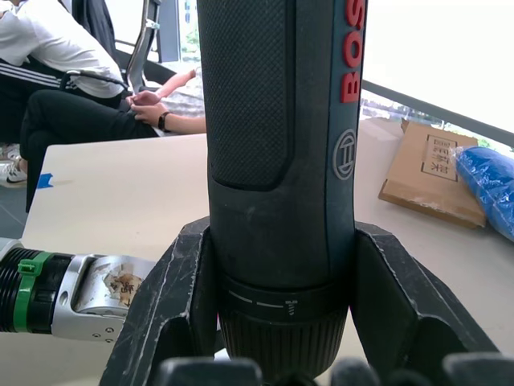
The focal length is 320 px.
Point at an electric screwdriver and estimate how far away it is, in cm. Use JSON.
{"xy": [283, 59], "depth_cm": 5.9}
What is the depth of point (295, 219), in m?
0.067
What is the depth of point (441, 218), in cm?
48.6
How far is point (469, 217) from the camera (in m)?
0.461
